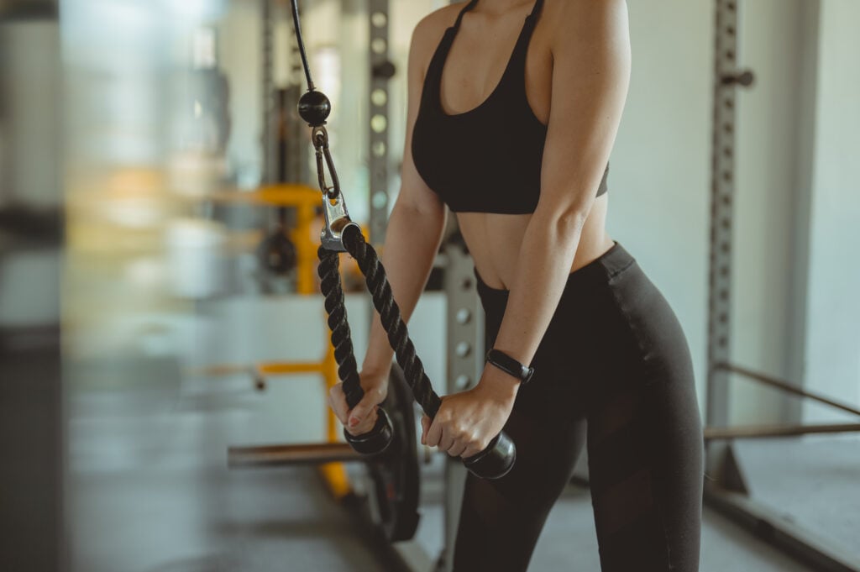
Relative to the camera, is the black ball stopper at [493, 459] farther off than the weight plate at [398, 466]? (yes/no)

No

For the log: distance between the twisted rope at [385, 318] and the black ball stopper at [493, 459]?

25 centimetres

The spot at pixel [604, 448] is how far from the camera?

200 centimetres

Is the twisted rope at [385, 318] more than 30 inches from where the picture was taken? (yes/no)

Yes

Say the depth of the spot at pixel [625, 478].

198 centimetres

